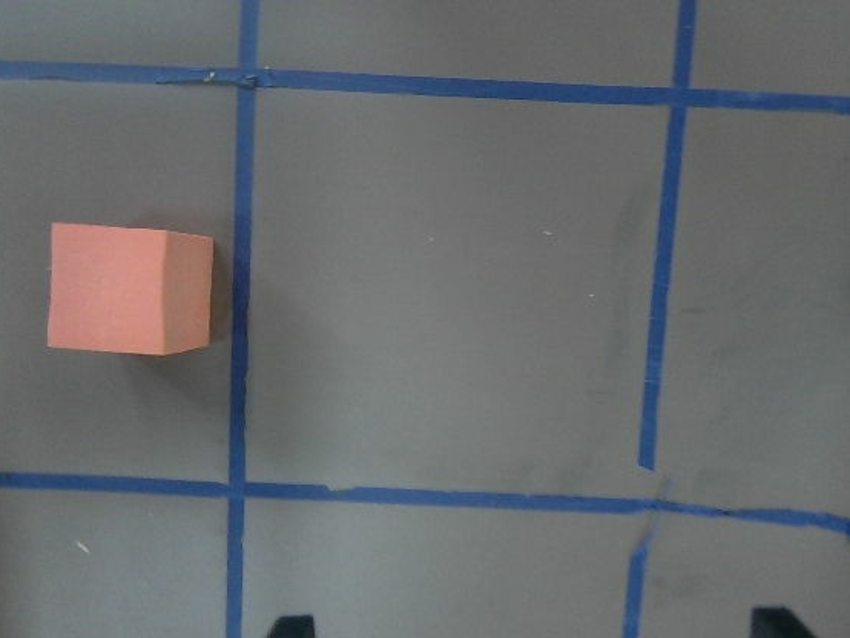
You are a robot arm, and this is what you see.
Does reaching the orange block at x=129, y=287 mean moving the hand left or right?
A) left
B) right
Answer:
A
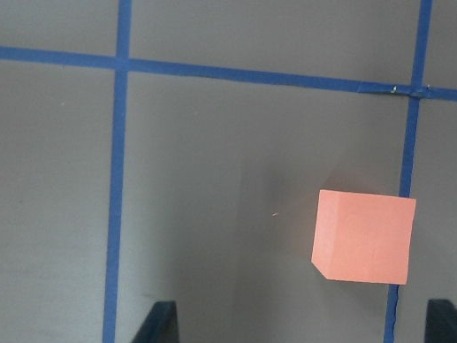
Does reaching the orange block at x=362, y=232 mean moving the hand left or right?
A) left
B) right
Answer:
B
